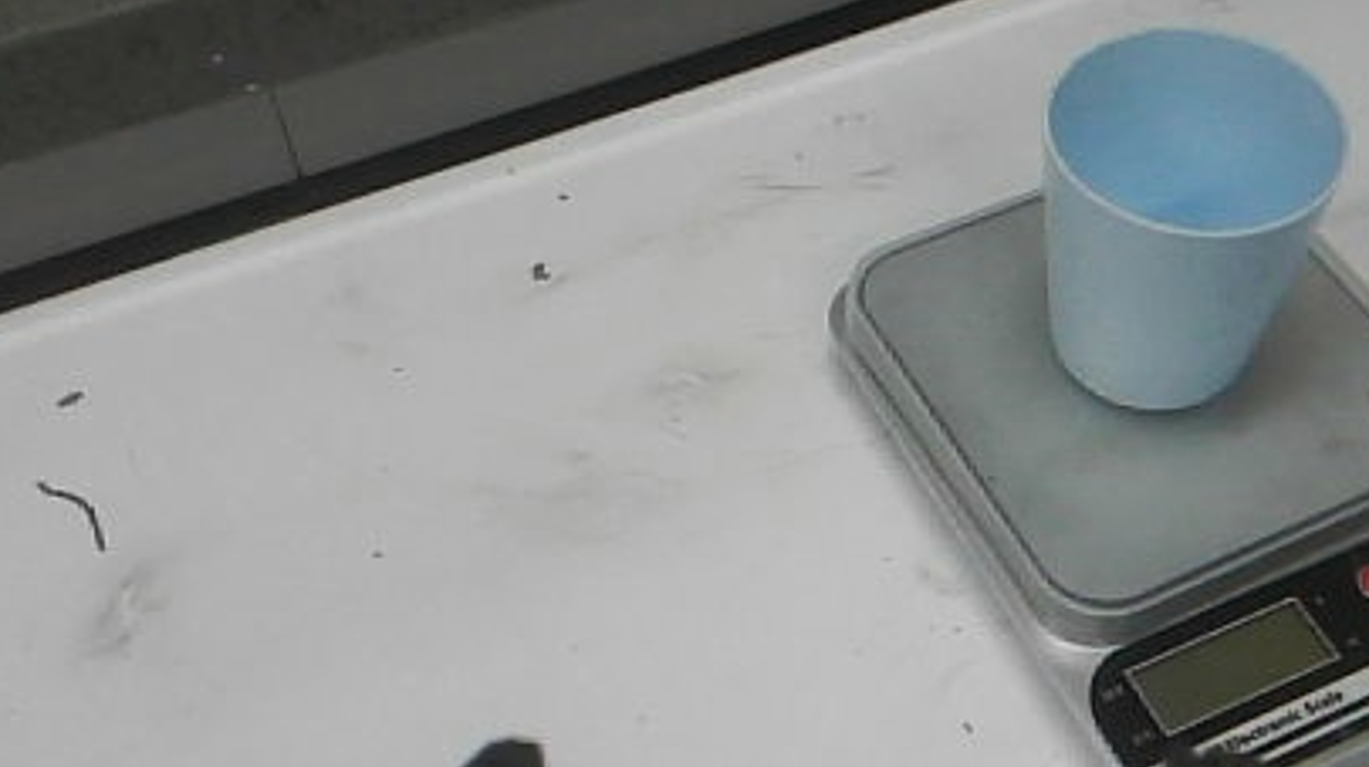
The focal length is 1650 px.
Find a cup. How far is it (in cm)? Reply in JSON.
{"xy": [1194, 150], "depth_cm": 44.2}
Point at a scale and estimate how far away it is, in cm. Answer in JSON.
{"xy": [1286, 572], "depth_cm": 44.8}
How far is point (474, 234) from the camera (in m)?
0.553
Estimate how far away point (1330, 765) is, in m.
0.424
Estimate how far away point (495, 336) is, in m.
0.527
